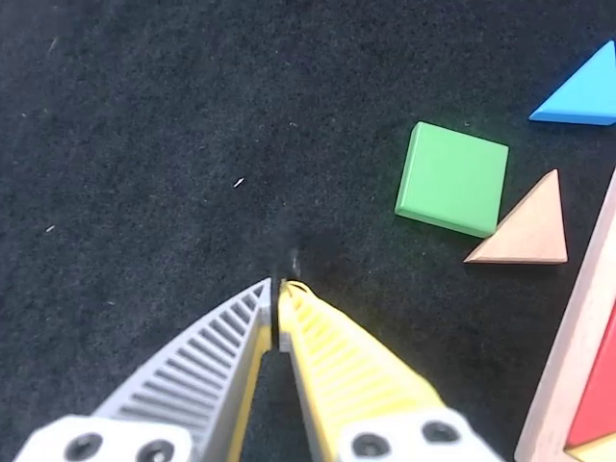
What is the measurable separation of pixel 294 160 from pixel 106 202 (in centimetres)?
6.9

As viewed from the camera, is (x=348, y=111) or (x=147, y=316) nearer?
(x=147, y=316)

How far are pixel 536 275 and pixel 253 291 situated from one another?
0.337 ft

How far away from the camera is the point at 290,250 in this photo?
156mm

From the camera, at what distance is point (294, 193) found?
0.161 meters

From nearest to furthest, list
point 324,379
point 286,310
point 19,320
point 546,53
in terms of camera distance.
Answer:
1. point 324,379
2. point 286,310
3. point 19,320
4. point 546,53

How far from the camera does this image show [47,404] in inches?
5.58

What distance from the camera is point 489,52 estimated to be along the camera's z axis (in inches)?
6.99

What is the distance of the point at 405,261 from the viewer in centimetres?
15.7

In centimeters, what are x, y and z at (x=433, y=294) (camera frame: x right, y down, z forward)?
(4.8, 2.4, 15.5)

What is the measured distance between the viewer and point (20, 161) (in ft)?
0.526

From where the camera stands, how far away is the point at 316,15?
0.178m

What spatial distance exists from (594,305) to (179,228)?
146mm

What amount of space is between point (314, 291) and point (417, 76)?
94 millimetres

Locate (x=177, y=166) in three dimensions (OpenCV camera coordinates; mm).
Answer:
(-44, -22, 162)

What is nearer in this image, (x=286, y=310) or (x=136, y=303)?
(x=286, y=310)

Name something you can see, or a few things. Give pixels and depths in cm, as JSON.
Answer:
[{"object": "tan triangle", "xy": [528, 232], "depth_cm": 15.4}, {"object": "green square", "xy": [452, 177], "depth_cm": 15.5}, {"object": "table", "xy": [145, 115], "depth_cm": 16.6}]

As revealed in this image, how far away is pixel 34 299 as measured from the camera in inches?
5.88
